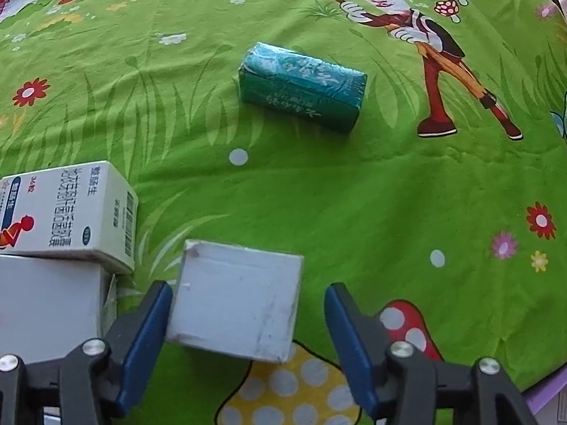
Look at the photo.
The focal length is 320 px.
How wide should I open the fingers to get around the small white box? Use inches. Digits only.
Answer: 1.7
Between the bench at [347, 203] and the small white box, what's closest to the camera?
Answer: small white box
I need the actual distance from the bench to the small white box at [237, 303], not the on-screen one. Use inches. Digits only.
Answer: 3.2
